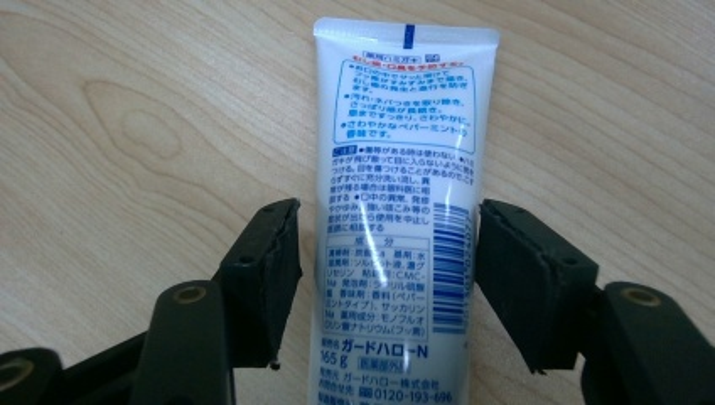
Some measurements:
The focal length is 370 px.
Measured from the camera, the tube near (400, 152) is 9.7 centimeters away.
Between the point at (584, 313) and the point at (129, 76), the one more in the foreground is the point at (584, 313).
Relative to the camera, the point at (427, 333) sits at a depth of 8.4 centimeters.
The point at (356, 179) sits 9.5 centimeters from the camera.
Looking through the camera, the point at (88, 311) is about 11.9 centimeters away.
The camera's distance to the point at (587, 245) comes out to 11.8 centimeters.
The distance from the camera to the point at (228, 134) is 12.6 centimeters.
